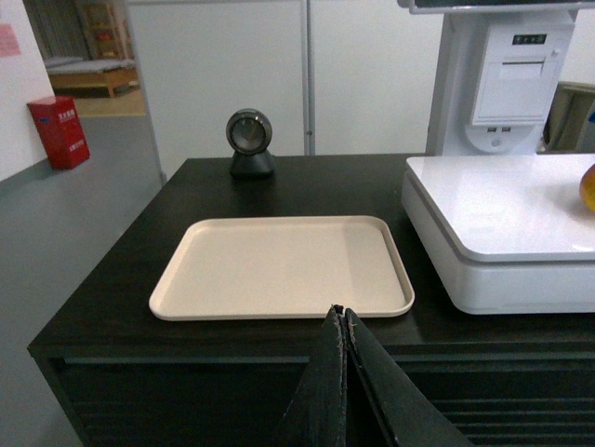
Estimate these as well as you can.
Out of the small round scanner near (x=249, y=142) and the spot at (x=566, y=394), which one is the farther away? The small round scanner near (x=249, y=142)
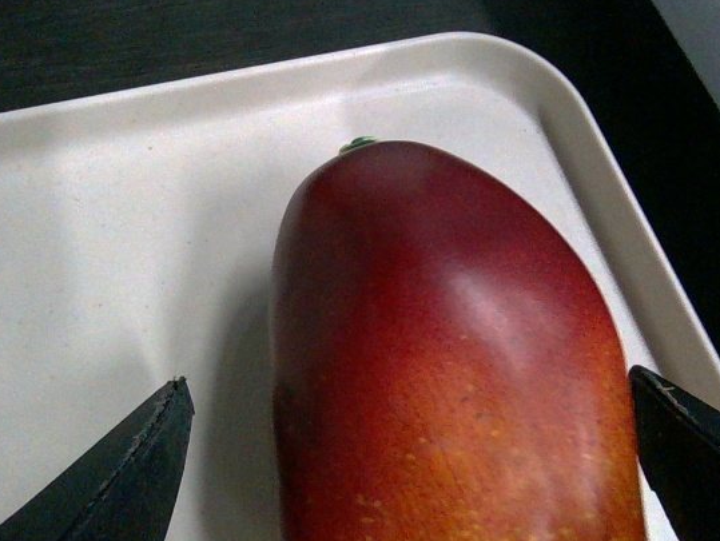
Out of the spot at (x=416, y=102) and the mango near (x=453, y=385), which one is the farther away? The spot at (x=416, y=102)
